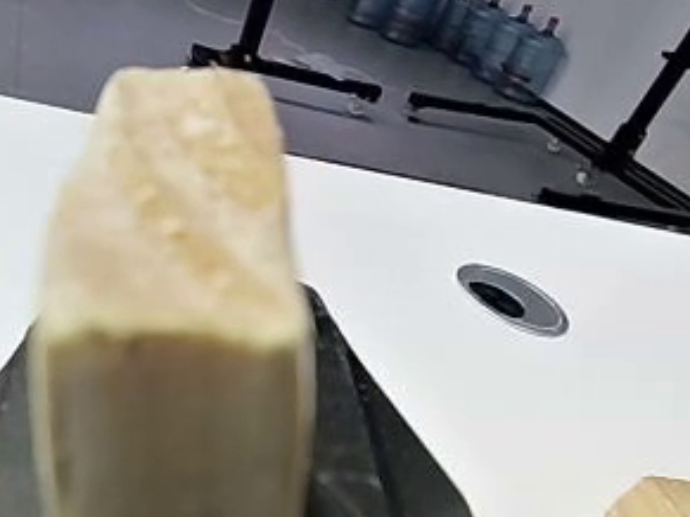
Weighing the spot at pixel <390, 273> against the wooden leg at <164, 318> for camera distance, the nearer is the wooden leg at <164, 318>.
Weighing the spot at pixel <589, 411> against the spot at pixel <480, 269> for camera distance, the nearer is the spot at pixel <589, 411>.
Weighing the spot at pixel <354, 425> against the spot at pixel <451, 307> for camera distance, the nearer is the spot at pixel <354, 425>.
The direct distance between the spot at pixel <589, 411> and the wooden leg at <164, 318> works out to 32.2 cm.
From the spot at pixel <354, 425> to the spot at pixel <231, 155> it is 2.5 cm.
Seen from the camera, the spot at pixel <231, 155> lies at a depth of 6.2 cm.
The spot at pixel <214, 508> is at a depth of 4.7 cm.
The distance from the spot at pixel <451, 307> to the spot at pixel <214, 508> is 32.9 cm.
